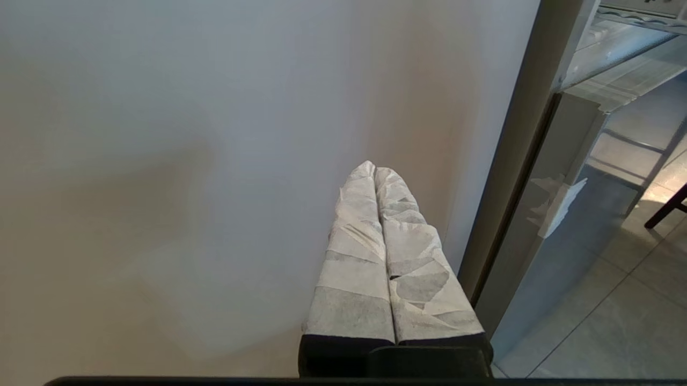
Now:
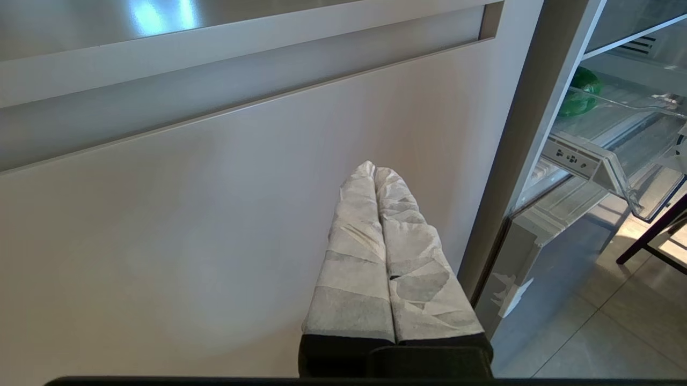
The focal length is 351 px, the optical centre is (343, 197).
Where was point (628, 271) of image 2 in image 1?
[659, 235]
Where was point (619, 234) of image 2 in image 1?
[645, 198]
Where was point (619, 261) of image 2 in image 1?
[648, 226]
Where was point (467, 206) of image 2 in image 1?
[507, 54]
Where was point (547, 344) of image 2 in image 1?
[573, 310]
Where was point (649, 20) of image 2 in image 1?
out of view
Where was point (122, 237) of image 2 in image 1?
out of view
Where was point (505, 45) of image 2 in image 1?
out of view
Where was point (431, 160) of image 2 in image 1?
out of view
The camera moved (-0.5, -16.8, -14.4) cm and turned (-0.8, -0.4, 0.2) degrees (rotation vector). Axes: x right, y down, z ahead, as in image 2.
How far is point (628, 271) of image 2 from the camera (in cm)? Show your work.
Match in image 1: (659, 235)
Lens distortion: small
With the camera's turn undone = (659, 235) rotated by (0.8, 0.4, -0.2) degrees = (663, 229)
Disparity in y = 229 - 271 = -42 px
Pixels from centre = 229 - 197 = 32 px
Depth = (focal length × move down - pixels from centre × move ahead) / disparity = (351 × (-16.8) - 32 × (-14.4)) / (-42) = (-5896.8 - (-460.8)) / (-42) = -5436 / (-42) = 129.4 cm
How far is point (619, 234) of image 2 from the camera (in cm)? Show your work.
Match in image 1: (645, 198)
Lens distortion: small
With the camera's turn undone = (645, 198) rotated by (0.8, 0.4, -0.2) degrees = (649, 192)
Disparity in y = 192 - 234 = -42 px
Pixels from centre = 192 - 197 = -5 px
Depth = (focal length × move down - pixels from centre × move ahead) / disparity = (351 × (-16.8) - (-5) × (-14.4)) / (-42) = (-5896.8 - 72) / (-42) = -5968.8 / (-42) = 142.1 cm
